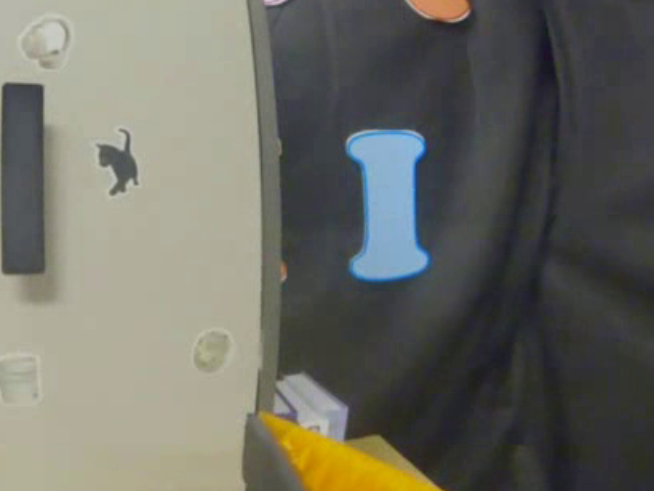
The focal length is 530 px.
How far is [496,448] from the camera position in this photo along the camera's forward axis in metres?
1.19

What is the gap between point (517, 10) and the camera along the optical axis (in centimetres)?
106.0

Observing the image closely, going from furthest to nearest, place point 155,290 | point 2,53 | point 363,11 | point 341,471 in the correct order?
point 363,11
point 155,290
point 2,53
point 341,471

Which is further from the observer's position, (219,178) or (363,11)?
(363,11)

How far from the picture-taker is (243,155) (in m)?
0.45

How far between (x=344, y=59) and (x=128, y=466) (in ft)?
2.90

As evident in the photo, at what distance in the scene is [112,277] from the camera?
37.3 cm

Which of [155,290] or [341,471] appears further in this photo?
[155,290]

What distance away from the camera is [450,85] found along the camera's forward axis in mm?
1027

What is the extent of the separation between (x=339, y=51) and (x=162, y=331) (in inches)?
30.77

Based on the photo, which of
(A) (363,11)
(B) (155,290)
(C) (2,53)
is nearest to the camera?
(C) (2,53)

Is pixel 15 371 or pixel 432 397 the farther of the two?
pixel 432 397

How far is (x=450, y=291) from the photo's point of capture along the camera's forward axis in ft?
3.52

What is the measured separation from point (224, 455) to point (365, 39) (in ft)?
2.91

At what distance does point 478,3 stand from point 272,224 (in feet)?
3.00

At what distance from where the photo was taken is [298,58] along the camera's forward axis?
3.112ft

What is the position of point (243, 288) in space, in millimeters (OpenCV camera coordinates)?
(-74, 44, 459)

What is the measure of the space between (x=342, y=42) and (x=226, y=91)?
0.62 metres

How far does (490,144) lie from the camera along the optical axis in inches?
41.62

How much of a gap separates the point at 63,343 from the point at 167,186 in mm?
168

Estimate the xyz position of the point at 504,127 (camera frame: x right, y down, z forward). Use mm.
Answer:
(411, -270, 1062)

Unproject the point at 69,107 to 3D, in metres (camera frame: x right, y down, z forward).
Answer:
(-0.190, -0.121, 0.340)

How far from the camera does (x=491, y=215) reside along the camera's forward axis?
1069 mm
